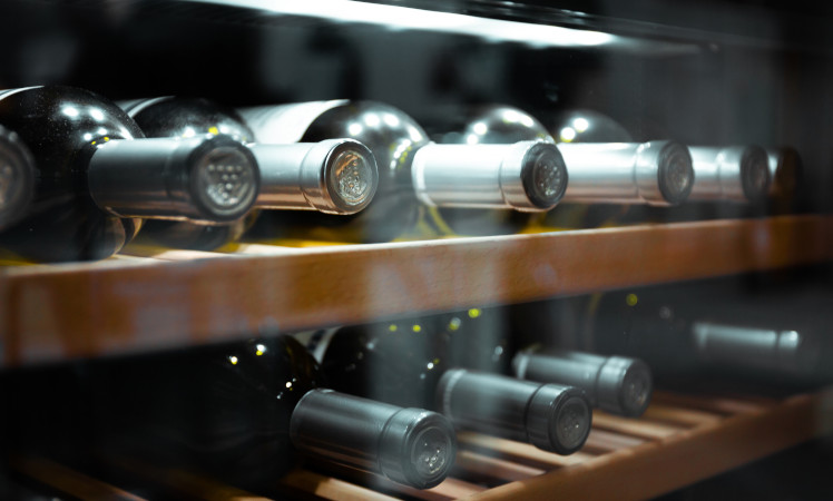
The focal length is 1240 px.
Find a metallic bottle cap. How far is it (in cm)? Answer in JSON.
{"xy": [417, 448], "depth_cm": 50.8}
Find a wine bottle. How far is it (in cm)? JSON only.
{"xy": [415, 169], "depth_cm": 53.9}
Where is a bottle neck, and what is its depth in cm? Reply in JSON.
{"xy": [175, 178], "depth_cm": 42.2}
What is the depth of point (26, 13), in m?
0.517
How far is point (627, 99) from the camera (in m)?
0.632
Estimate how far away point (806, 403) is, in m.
0.721
